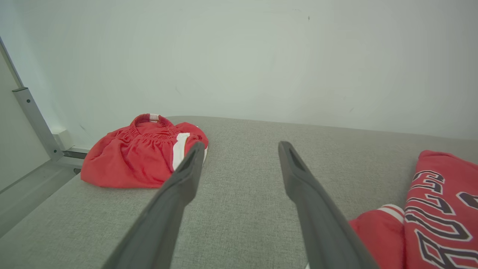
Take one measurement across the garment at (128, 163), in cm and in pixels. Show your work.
Real size ≈ 18.8 cm
Edge pixels: (93, 184), (194, 125)
Size in pixels = sqrt((194 - 93)^2 + (184 - 125)^2) = 117 px
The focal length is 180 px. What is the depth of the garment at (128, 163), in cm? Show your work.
Distance = focal length * real size / size in pixels = 180 * 18.8 / 117 = 28.9 cm
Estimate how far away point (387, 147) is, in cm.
34.3
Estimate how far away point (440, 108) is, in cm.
51.9
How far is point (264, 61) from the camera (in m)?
0.53
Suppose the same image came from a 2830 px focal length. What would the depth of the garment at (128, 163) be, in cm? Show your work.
Distance = focal length * real size / size in pixels = 2830 * 18.8 / 117 = 454.7 cm
